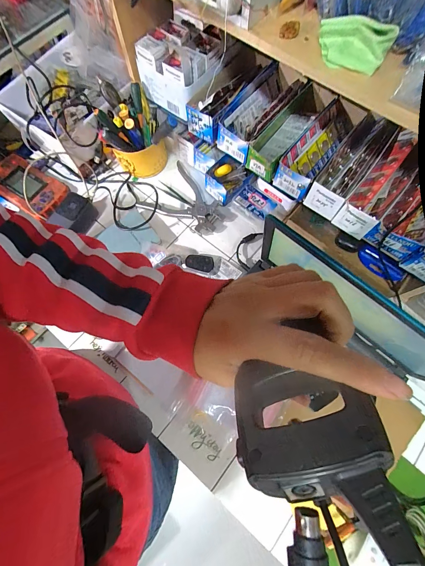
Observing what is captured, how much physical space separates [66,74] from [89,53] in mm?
67

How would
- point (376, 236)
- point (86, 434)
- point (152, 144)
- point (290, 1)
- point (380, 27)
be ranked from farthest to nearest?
1. point (152, 144)
2. point (376, 236)
3. point (290, 1)
4. point (380, 27)
5. point (86, 434)

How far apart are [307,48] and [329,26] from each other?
0.031 metres

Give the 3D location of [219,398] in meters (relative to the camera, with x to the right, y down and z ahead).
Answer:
(0.011, 0.192, 0.452)

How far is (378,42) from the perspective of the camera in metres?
0.298

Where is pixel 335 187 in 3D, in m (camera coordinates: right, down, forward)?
(0.196, -0.153, 0.436)

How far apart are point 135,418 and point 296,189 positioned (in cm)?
42.0

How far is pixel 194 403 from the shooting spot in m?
0.460

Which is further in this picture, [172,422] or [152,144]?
[152,144]

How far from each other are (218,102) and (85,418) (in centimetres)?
54.1

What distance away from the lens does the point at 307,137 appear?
475mm

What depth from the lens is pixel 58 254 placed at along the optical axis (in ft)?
0.662

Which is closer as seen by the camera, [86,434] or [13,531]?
[13,531]

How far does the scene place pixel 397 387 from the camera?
0.111 m

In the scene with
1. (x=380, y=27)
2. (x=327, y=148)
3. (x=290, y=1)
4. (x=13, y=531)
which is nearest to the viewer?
(x=13, y=531)

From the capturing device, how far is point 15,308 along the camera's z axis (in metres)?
0.210

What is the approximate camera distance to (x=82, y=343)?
503 millimetres

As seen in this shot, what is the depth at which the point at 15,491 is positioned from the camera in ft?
0.460

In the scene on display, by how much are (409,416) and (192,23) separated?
0.776 m

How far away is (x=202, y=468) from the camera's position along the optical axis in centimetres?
44.8

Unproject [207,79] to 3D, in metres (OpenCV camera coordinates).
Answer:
(-0.010, -0.367, 0.490)

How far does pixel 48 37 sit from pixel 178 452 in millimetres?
895

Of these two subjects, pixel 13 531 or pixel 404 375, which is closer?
pixel 13 531
